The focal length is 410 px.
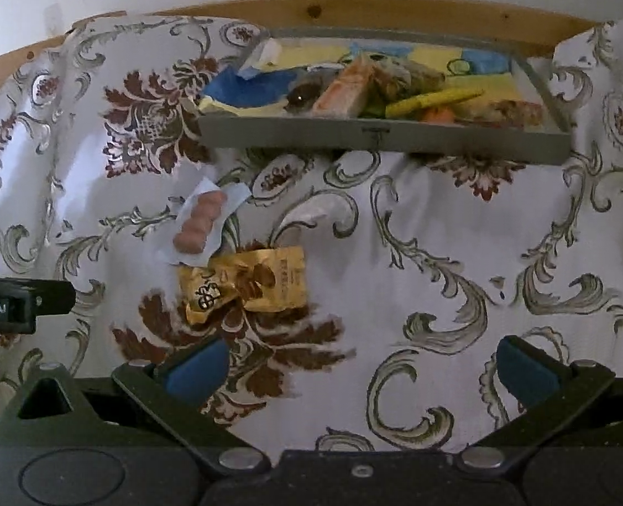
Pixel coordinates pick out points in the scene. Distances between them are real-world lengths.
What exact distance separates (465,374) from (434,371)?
0.059 ft

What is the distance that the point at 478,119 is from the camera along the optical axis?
1.131 ft

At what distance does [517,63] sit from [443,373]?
44.9cm

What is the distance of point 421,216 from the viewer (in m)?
0.338

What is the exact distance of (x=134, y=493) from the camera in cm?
4.7

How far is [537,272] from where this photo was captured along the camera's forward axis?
0.959ft

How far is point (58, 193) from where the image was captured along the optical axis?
348mm

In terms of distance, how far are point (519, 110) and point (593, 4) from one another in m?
0.378

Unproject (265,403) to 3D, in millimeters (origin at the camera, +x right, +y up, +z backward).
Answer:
(-27, -82, -215)

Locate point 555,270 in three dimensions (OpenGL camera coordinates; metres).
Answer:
(0.192, -0.015, -0.287)

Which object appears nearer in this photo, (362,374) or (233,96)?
(362,374)

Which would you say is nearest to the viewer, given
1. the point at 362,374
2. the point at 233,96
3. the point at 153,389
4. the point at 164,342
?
the point at 153,389

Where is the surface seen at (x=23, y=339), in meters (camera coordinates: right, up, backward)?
(-0.223, -0.066, -0.255)

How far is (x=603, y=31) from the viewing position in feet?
1.208

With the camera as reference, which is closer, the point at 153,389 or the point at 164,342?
the point at 153,389

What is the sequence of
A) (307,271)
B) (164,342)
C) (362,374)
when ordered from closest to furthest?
(362,374) → (164,342) → (307,271)

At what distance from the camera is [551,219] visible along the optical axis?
1.036 feet

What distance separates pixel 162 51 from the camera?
1.530ft

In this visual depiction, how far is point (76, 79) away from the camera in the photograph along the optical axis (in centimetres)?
41.6

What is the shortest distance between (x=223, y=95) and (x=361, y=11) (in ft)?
0.919

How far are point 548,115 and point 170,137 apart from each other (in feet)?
1.336

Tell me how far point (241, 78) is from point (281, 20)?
202 mm

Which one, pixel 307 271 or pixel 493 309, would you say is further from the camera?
pixel 307 271
